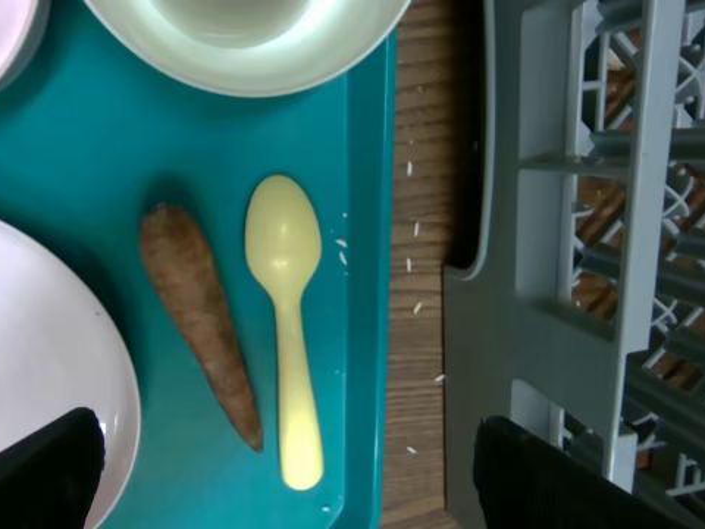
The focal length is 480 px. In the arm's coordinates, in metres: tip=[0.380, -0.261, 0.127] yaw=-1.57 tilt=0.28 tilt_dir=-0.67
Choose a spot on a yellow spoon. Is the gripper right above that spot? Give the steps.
Yellow spoon: pixel (284, 240)
Going straight down, the gripper lands at: (239, 275)
Gap right in the image ≈ 0.019 m
Gap up in the image ≈ 0.017 m
Image right, in the arm's axes = (cos(yaw), sin(yaw)) = (cos(-1.57), sin(-1.57)) = (0.001, -1.000)
Image up, in the arm's axes = (-sin(yaw), cos(yaw)) = (1.000, 0.001)
Move = gap right × image right + gap up × image up = 0.019 × (0.001, -1.000) + 0.017 × (1.000, 0.001) = (0.017, -0.019) m
Target = tip + move = (0.380, -0.261) + (0.017, -0.019) = (0.397, -0.280) m
Length of the move = √(0.017² + (-0.019)²) = 0.025 m
Lined up (within 0.02 m)? 0.025 ≥ 0.02, so no
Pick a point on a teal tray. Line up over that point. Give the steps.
Teal tray: pixel (99, 140)
Going straight down, the gripper lands at: (239, 275)
Gap right in the image ≈ -0.056 m
Gap up in the image ≈ 0.059 m
Image right, in the arm's axes = (cos(yaw), sin(yaw)) = (cos(-1.57), sin(-1.57)) = (0.001, -1.000)
Image up, in the arm's axes = (-sin(yaw), cos(yaw)) = (1.000, 0.001)
Move = gap right × image right + gap up × image up = -0.056 × (0.001, -1.000) + 0.059 × (1.000, 0.001) = (0.059, 0.056) m
Target = tip + move = (0.380, -0.261) + (0.059, 0.056) = (0.439, -0.205) m
Length of the move = √(0.059² + 0.056²) = 0.081 m
Lined up to begin with (within 0.02 m)? 0.081 ≥ 0.02, so no
